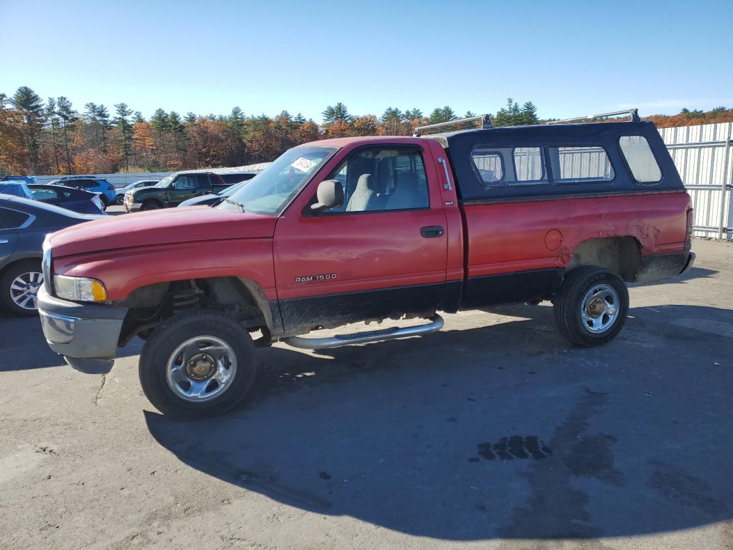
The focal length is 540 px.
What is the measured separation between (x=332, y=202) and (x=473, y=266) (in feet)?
5.15

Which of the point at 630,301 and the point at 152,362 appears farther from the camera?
the point at 630,301

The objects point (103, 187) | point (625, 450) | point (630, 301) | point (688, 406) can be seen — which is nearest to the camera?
point (625, 450)

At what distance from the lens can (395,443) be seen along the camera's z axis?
3723mm

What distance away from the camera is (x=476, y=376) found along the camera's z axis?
4891 mm

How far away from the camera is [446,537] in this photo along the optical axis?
2.77 meters

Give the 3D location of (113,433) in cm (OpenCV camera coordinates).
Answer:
(-185, 116, 396)

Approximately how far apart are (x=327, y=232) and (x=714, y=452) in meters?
3.11

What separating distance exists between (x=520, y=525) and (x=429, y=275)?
2375mm

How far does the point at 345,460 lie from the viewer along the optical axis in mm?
3527

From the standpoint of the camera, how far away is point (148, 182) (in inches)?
1220

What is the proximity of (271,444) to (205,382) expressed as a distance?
0.78m

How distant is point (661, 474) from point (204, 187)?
20314mm

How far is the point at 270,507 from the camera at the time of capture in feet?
10.0

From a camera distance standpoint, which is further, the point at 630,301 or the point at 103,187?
the point at 103,187

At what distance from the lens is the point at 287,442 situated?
3.78m

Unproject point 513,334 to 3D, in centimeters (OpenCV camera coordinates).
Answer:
(166, 67, 611)

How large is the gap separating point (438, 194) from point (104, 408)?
131 inches

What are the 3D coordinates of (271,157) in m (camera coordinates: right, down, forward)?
(-12.29, -15.09, 69.81)

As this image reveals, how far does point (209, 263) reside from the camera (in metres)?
4.01

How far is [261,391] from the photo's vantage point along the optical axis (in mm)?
4668

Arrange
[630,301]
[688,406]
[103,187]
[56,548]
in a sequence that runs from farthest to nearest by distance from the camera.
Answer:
[103,187] > [630,301] > [688,406] > [56,548]

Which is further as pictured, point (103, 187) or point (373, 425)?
point (103, 187)
